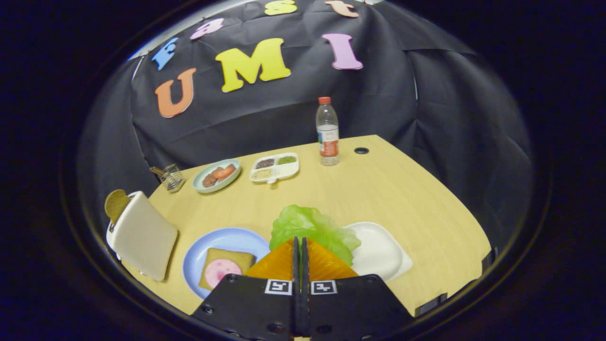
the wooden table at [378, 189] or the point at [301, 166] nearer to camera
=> wooden table at [378, 189]
